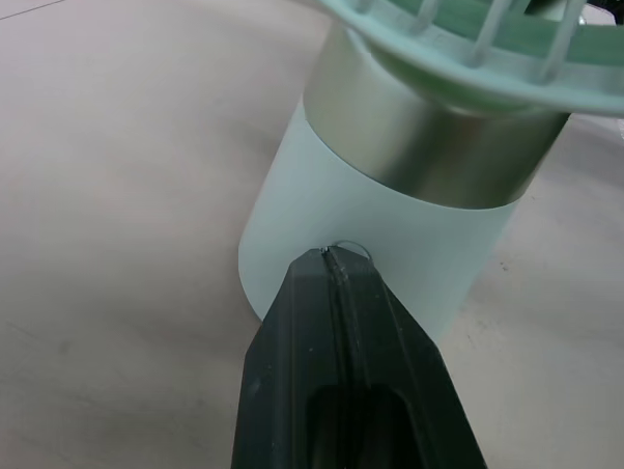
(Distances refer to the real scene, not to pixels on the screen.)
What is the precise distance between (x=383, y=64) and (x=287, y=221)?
0.045 m

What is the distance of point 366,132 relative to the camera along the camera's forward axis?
0.085 meters

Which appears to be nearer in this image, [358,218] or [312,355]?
[312,355]

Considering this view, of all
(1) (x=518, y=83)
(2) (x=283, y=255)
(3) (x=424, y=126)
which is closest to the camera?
(1) (x=518, y=83)

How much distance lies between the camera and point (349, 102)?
86 millimetres

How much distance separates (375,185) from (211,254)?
0.219 feet

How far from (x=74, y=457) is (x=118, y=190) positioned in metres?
0.084

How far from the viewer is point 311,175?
96 millimetres

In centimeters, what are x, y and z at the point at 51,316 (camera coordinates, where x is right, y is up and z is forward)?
(-7.1, -2.2, 10.7)

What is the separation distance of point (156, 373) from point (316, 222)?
0.058m

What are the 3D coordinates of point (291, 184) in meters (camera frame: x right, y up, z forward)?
(-0.005, 0.013, 0.102)

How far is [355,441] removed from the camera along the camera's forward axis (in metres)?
0.062

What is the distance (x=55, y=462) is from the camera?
0.286 feet

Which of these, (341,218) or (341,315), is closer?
(341,315)

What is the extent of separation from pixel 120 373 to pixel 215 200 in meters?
0.068

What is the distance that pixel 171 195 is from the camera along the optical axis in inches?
5.68

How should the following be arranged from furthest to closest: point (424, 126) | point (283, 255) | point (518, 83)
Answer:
1. point (283, 255)
2. point (424, 126)
3. point (518, 83)

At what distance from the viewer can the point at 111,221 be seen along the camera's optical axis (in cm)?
13.1

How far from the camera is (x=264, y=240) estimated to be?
0.367 ft

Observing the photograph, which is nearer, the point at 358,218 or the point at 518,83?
the point at 518,83

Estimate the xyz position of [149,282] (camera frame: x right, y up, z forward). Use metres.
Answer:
(-0.049, -0.015, 0.121)

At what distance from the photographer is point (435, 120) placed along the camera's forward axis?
7.8 cm
